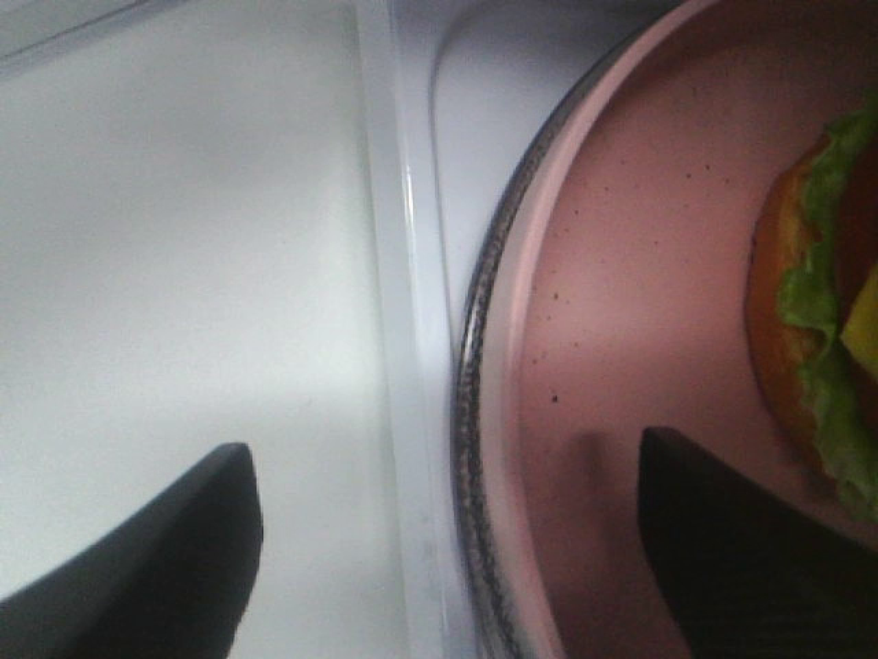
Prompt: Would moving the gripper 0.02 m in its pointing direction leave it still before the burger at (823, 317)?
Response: Yep

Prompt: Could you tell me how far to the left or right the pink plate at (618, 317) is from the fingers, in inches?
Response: 1.7 in right

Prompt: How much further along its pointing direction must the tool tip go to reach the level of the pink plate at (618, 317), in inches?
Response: Approximately 2.0 in

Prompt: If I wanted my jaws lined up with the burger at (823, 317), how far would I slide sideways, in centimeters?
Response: 8.1 cm right

